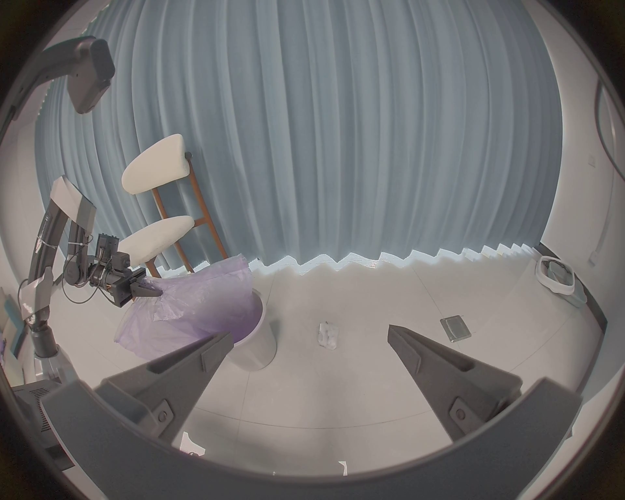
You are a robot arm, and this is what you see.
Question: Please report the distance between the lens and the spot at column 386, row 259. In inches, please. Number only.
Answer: 39

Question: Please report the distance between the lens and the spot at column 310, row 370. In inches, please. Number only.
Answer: 20

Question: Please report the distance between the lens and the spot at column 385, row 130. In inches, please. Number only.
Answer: 23

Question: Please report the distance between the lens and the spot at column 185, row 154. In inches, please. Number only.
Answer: 22

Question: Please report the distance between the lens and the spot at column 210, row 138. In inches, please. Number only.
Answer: 24

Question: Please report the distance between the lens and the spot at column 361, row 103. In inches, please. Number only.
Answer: 21

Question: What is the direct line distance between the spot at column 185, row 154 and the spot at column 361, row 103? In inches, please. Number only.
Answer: 30

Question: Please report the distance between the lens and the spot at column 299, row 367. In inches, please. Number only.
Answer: 20

